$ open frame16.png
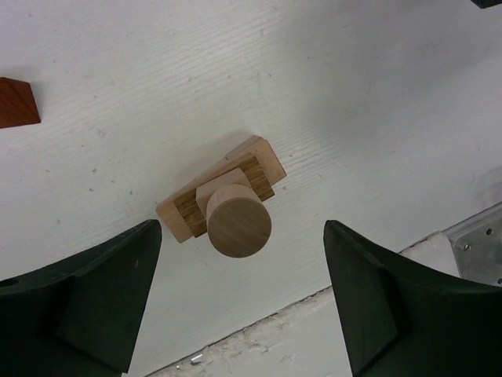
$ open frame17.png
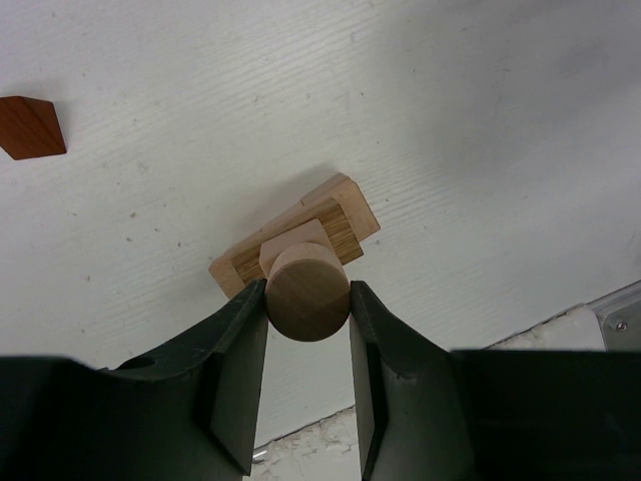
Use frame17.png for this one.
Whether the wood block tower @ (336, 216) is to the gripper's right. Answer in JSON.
{"value": true}
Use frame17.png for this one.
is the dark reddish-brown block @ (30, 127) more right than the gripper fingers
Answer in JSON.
{"value": false}
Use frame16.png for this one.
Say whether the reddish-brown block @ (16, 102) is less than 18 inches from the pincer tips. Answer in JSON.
{"value": true}
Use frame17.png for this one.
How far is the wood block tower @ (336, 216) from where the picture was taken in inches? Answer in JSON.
{"value_in": 7.5}
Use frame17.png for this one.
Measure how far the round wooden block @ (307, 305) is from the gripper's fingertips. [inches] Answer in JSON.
{"value_in": 0.6}
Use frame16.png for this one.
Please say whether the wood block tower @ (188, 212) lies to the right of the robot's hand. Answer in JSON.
{"value": false}
